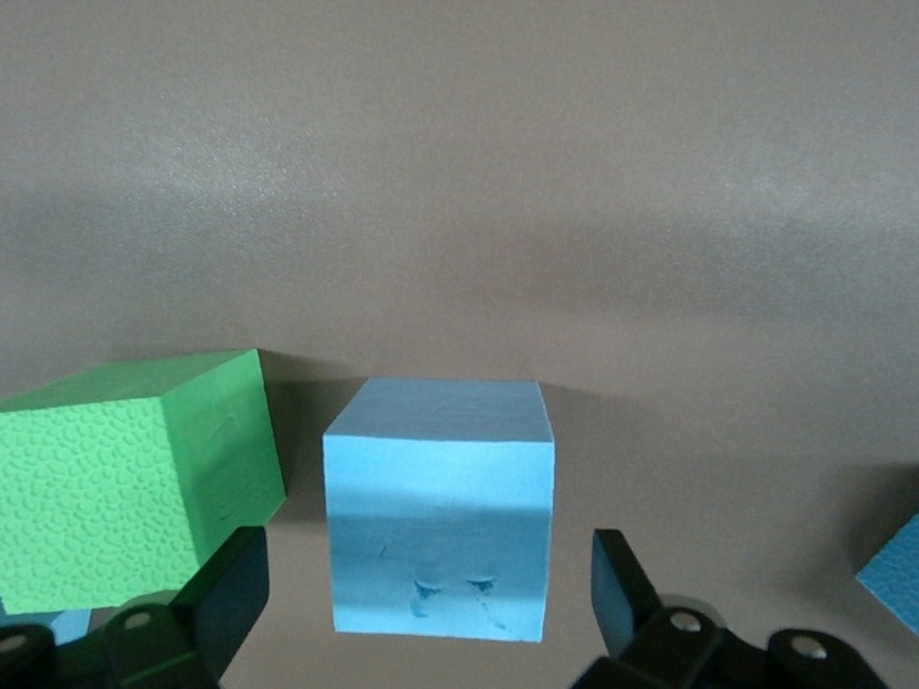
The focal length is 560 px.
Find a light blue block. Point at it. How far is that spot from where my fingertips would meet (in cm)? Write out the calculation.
Where the fingertips would meet: at (429, 560), depth ≈ 16.4 cm
Light blue block: at (438, 503), depth ≈ 14.7 cm
Forward = object depth − fingertip depth = 14.7 − 16.4 = -1.7 cm
Right of the fingertips ≈ 0.4 cm
Down from the fingertips ≈ -2.2 cm
Distance = √(forward² + right² + down²) = √((-1.7)² + 0.4² + (-2.2)²) = 2.8 cm
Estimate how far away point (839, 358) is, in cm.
19.4
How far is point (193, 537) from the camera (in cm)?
15.1
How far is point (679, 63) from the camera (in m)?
0.18
